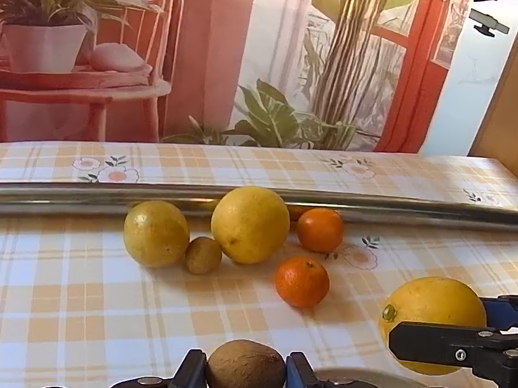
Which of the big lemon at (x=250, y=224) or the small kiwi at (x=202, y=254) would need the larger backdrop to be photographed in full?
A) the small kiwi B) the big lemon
B) the big lemon
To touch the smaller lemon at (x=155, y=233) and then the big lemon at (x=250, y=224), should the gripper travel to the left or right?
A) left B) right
B) right
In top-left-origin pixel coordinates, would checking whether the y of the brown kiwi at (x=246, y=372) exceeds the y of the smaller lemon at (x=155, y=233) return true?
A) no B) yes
B) yes
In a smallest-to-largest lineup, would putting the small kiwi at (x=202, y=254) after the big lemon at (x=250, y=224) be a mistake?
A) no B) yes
B) yes
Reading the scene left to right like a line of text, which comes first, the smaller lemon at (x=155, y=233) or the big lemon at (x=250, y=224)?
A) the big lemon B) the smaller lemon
B) the smaller lemon
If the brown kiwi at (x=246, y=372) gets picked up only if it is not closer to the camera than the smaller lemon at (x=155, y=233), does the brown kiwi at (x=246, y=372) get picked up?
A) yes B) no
B) no
